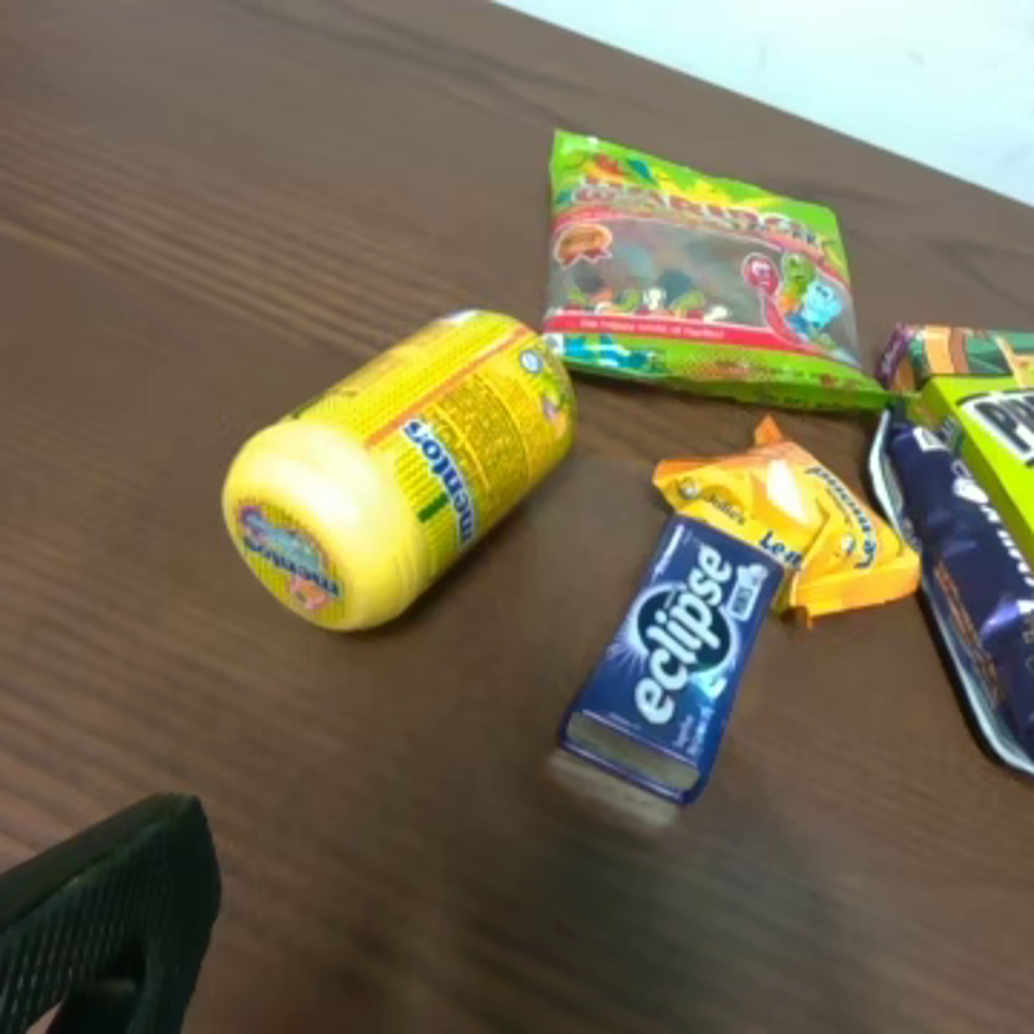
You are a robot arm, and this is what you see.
Does the blue packet at (650, 708) fit in 20 millimeters of space side to side? (Y/N)
N
Quick one: depth of the blue packet at (650, 708)?
About 236 millimeters
